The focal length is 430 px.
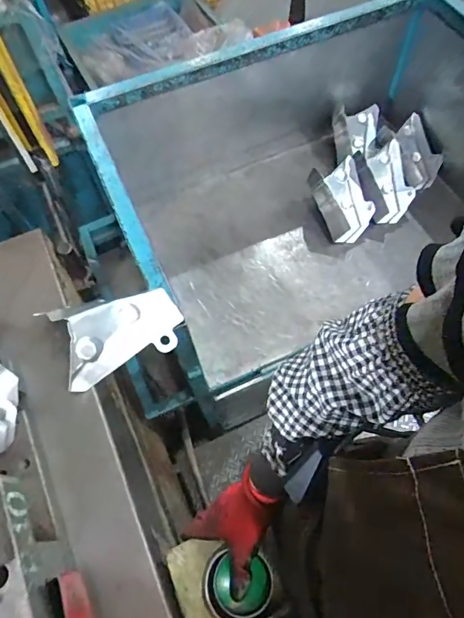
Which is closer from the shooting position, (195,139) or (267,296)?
(267,296)

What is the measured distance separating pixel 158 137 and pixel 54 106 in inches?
18.35

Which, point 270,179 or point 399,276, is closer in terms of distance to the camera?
point 399,276

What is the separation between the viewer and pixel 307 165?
1379 millimetres

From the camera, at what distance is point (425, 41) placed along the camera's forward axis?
3.841 feet

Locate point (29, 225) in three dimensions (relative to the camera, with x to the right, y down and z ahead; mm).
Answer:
(-830, -343, 1757)

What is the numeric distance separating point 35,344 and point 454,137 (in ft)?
4.172

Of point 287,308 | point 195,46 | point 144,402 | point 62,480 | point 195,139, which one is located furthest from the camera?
point 195,46

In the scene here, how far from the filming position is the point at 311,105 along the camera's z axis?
1.361m

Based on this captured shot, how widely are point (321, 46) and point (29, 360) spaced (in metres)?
1.048

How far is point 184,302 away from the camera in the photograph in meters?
1.172

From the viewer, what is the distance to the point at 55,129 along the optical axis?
1513 millimetres

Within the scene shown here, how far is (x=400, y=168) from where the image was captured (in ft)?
4.056

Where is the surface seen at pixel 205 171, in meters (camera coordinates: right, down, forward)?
(-0.084, -0.439, 1.360)

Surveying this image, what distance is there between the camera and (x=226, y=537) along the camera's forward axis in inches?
19.91

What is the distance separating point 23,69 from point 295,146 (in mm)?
857

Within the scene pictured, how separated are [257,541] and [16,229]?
1664mm

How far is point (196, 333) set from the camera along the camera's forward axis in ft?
3.733

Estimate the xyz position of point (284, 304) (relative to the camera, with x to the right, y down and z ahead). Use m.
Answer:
(0.143, -0.013, 1.162)

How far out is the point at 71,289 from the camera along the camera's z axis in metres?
0.739

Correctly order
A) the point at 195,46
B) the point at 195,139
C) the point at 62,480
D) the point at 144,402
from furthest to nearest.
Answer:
the point at 195,46
the point at 195,139
the point at 144,402
the point at 62,480

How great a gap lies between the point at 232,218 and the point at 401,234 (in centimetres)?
50.8
